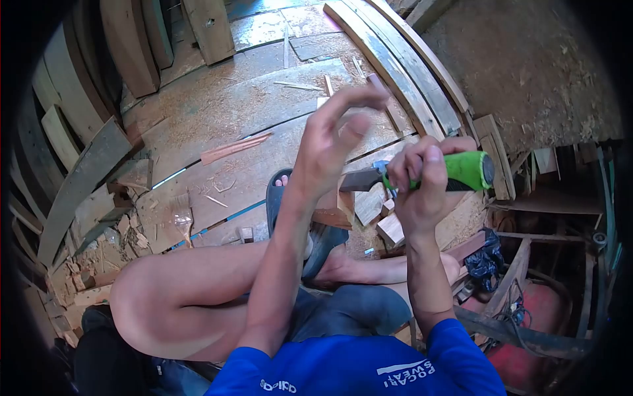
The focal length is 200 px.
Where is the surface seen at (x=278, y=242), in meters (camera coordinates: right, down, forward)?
(-0.049, 0.054, 0.230)

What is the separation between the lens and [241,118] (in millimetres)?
529

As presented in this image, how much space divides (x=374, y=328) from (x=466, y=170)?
0.459 metres

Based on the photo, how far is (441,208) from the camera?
15.7 cm

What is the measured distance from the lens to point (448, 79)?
61.5cm

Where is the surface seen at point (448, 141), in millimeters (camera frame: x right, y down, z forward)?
(108, -47, 144)

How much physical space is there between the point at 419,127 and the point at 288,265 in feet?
2.254

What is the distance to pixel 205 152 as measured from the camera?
0.497 m

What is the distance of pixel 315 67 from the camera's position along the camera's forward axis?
1.917 feet

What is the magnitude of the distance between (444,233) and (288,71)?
79.8 cm

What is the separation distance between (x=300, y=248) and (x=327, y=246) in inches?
10.06

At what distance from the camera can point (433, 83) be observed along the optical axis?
2.014ft

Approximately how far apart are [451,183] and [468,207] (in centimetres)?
79.3

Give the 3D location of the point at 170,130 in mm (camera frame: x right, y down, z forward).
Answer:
(-454, -198, 461)

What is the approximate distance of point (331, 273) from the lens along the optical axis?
51.8cm

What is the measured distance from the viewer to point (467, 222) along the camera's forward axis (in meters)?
0.713

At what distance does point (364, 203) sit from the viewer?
0.611m
